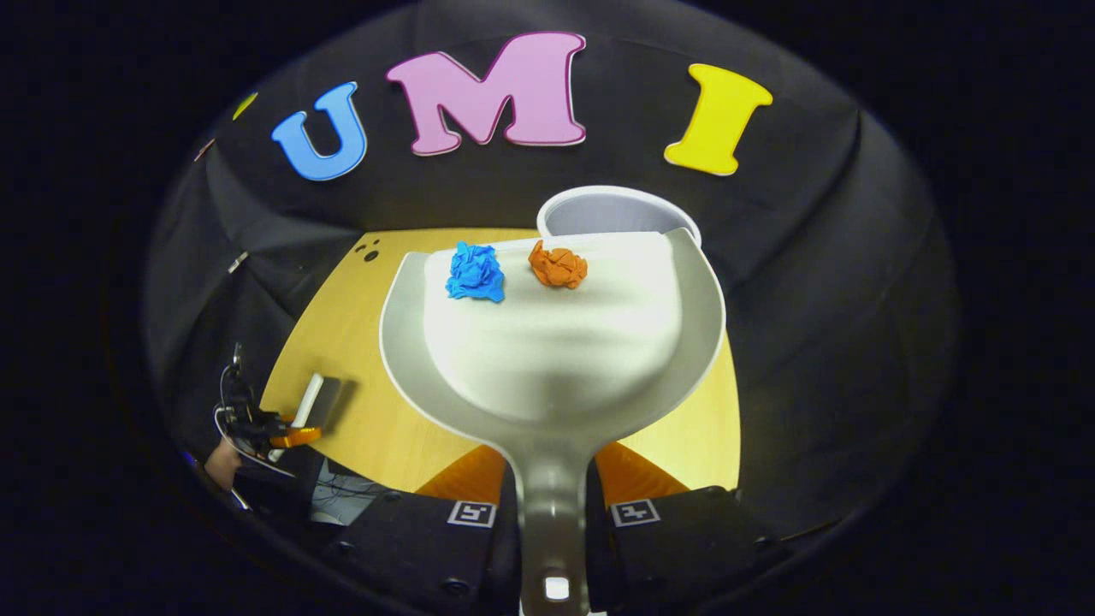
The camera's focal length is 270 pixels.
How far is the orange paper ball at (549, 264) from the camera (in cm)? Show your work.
Actual size ≈ 4.1 cm
Edges: (529, 257), (584, 278)
Size in the image = √((584 − 529)² + (278 − 257)²) = 59 px
Depth = focal length × actual size ÷ size in the image = 270 × 4.1 ÷ 59 = 18.8 cm
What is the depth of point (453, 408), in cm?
13.5
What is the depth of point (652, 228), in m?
0.418
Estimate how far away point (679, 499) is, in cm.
6.2
